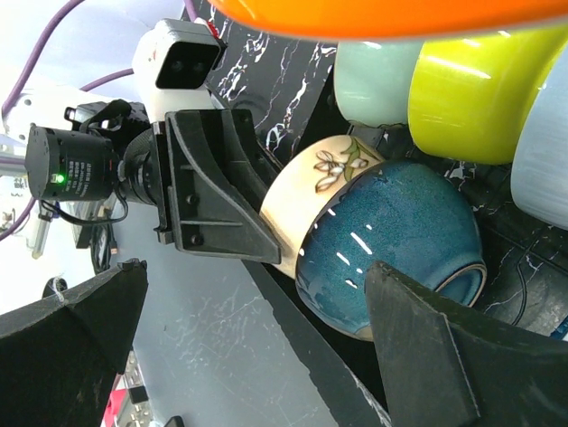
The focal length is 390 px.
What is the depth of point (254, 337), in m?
0.470
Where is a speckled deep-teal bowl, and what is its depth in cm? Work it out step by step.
Position in the image: (395, 219)
Endpoints: (296, 279), (473, 217)
Apparent size = sqrt((473 - 296)^2 + (279 - 217)^2) = 188 px
Real size: about 10.6 cm
Distance from the camera = focal length * real size / apparent size = 390 * 10.6 / 188 = 22.0 cm
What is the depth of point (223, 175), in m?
0.299
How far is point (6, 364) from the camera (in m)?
0.070
